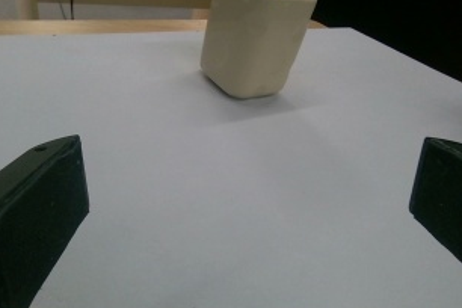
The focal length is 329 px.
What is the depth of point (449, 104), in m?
0.466
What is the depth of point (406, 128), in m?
0.382
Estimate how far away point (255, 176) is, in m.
0.260
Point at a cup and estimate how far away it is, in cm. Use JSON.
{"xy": [257, 33], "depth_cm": 29.9}
